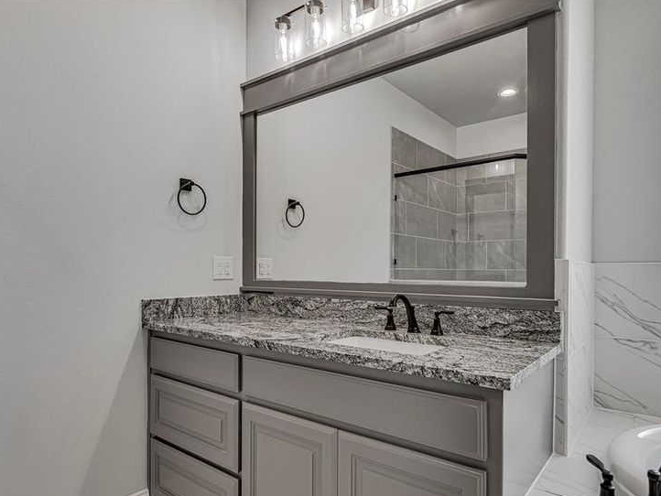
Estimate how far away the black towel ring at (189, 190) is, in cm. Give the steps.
Edge pixels: (191, 179), (191, 216)
True span ≈ 17.7 cm
Apparent span = 216 - 179 = 37 px
Focal length ≈ 430 px
Depth = focal length * true span / apparent span = 430 * 17.7 / 37 = 205.7 cm
